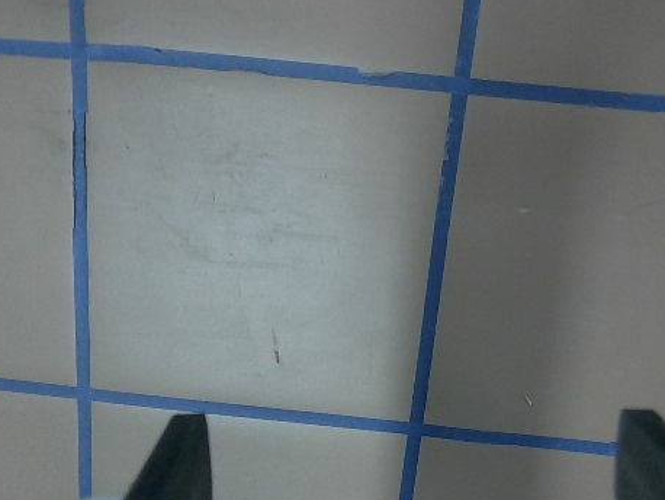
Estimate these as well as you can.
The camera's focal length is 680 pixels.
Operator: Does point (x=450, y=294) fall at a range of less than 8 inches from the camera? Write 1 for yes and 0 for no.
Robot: 0
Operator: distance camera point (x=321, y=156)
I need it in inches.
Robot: 17.1 inches
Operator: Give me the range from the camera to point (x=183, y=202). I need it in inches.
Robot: 17.7 inches
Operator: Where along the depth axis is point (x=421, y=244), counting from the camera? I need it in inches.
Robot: 17.4 inches
